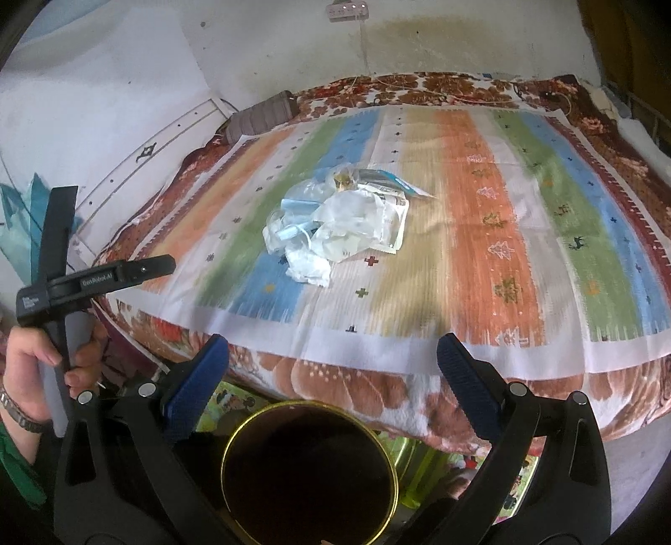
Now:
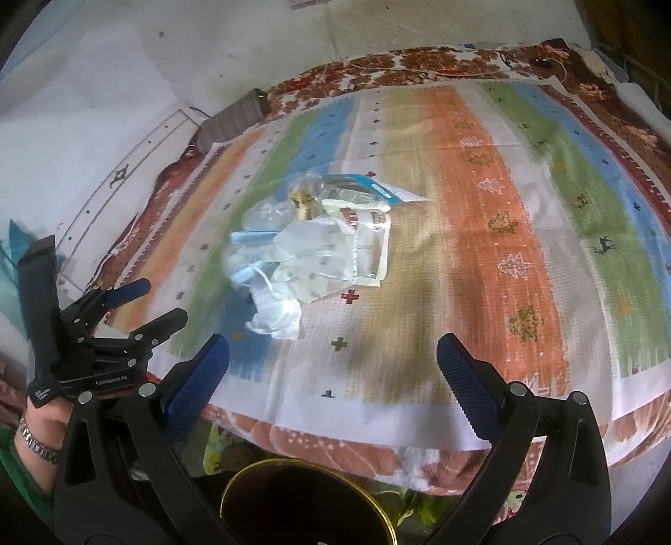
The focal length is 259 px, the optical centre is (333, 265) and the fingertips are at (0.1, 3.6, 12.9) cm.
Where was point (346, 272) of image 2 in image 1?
[375, 232]
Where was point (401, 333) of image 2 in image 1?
[412, 286]
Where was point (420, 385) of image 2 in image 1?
[426, 323]
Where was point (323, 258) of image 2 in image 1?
[357, 223]
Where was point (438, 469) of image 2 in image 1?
[438, 400]
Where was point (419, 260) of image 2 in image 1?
[426, 239]
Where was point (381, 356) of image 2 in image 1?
[395, 301]
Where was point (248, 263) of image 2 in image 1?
[293, 224]
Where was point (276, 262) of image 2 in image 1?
[321, 222]
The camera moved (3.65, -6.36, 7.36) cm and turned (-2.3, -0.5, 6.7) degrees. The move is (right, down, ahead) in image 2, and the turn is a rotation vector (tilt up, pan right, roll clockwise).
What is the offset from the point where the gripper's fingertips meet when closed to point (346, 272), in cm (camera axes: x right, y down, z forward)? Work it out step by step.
Same point in image 1: (375, 232)
Lens distortion: small
Corrected for the turn = (375, 232) rotated by (2.3, 0.5, -6.7) degrees = (373, 216)
Parallax in y = 216 - 272 = -56 px
Pixels from centre = 216 - 265 = -49 px
Depth = (focal length * move down - pixels from centre * move ahead) / parallax = (259 * (-6.36) - (-49) * 7.36) / (-56) = (-1647.24 - (-360.64)) / (-56) = -1286.6 / (-56) = 23.0 cm
Right of the camera = (x - centre x) * depth / focal length = (346 - 333) * 23.0 / 259 = 1.2 cm
Down from the camera = (y - centre y) * depth / focal length = (272 - 265) * 23.0 / 259 = 0.6 cm
From the fingertips = (right, down, depth) - fingertips = (1.2, 0.6, 23.0) - (0.1, 3.6, 12.9) = (1.1, -3.0, 10.1) cm
Between the fingers? no
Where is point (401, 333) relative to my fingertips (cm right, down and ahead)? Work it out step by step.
Same point in image 1: (412, 286)
Lens distortion: small
Corrected for the turn = (412, 286) rotated by (2.3, 0.5, -6.7) degrees = (416, 266)
Parallax in y = 266 - 333 = -67 px
Pixels from centre = 266 - 265 = 1 px
Depth = (focal length * move down - pixels from centre * move ahead) / parallax = (259 * (-6.36) - 1 * 7.36) / (-67) = (-1647.24 - 7.36) / (-67) = -1654.6 / (-67) = 24.7 cm
Right of the camera: about 6.9 cm
Down from the camera: about 6.9 cm
From the fingertips = (right, down, depth) - fingertips = (6.9, 6.9, 24.7) - (0.1, 3.6, 12.9) = (6.8, 3.3, 11.8) cm
Between the fingers? no
